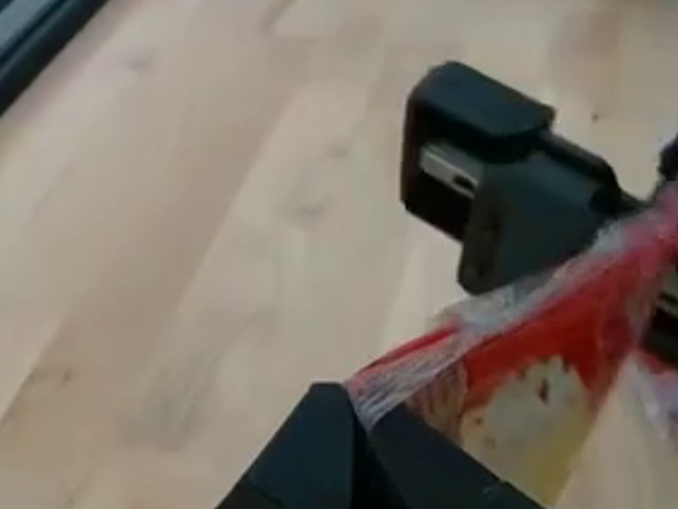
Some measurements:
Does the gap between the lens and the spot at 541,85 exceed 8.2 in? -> yep
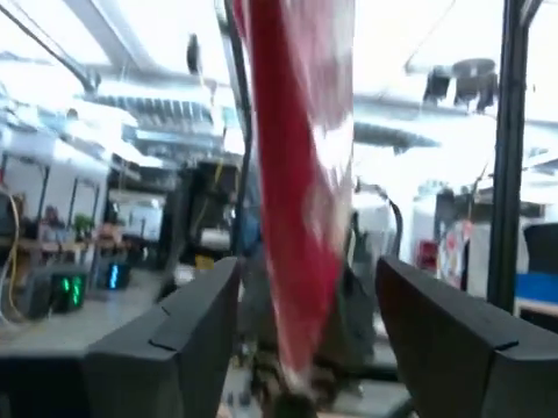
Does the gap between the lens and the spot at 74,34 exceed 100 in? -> yep
